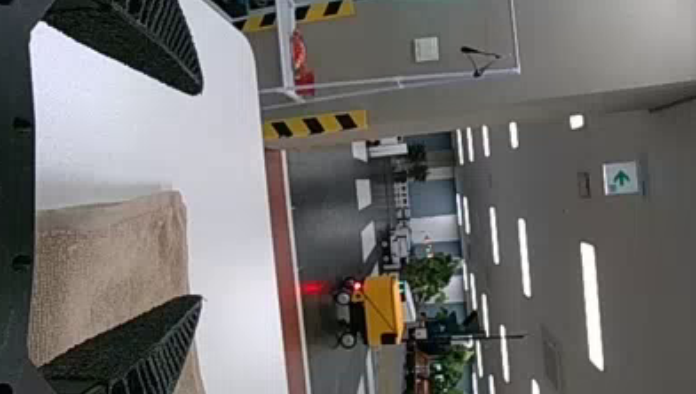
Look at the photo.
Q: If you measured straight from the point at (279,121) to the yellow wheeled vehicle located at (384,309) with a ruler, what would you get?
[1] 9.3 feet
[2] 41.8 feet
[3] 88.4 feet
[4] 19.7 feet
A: 1
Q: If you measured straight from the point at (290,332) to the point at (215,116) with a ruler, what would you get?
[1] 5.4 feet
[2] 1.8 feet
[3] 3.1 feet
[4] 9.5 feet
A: 4
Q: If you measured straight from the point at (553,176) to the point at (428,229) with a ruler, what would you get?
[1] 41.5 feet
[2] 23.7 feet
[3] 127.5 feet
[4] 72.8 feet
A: 2
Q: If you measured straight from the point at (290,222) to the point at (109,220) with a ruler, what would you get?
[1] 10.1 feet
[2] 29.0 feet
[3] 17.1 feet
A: 1
